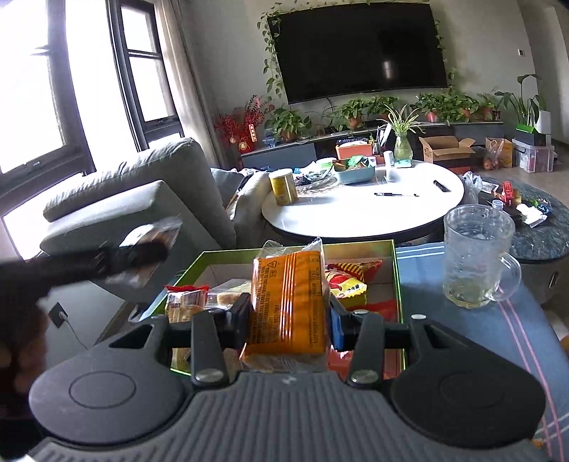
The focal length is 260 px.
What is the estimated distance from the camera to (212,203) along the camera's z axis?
0.589 m

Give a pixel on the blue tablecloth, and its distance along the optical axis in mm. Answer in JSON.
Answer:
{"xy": [479, 331], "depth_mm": 202}

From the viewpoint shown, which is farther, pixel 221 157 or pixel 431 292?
pixel 221 157

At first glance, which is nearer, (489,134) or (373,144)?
(373,144)

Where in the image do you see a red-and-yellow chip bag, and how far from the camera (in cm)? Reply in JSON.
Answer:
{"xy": [347, 281], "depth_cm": 20.9}

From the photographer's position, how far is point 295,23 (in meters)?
1.676

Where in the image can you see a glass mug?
[476,255]

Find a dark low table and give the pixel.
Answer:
(540, 234)

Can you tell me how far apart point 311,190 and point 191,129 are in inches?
57.63

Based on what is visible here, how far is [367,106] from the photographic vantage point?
1.890 metres

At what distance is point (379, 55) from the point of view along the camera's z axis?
174.1 cm

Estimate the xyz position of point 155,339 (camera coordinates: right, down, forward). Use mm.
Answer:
(-39, 30, 66)

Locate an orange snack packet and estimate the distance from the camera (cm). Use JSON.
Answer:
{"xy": [288, 302], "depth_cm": 11.3}

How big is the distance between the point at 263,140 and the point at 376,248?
2.046 m

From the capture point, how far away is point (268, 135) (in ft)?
6.978

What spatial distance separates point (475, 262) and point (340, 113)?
2.072 metres

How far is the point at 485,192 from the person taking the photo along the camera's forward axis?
28.76 inches

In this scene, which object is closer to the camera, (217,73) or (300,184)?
(300,184)

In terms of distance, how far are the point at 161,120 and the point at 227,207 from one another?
1424 mm

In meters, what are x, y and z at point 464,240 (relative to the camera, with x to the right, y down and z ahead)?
(0.161, 0.003, 0.202)

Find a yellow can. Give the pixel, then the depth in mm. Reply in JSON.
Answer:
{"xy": [283, 186], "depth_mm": 847}

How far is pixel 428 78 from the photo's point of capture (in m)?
1.770

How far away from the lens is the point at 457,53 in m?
1.590
